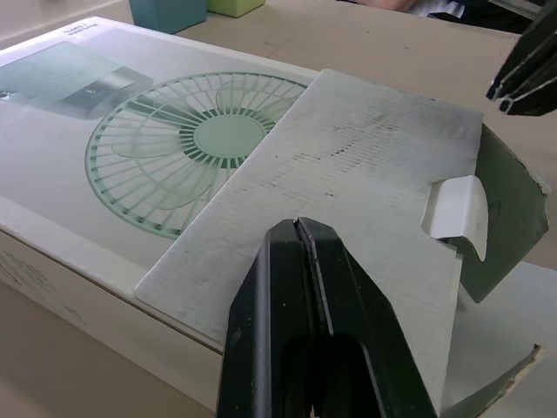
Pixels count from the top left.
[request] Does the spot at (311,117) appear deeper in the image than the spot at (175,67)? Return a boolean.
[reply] false
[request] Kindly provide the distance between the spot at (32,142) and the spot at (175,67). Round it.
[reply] about 3 inches
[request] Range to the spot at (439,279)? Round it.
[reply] about 4 inches
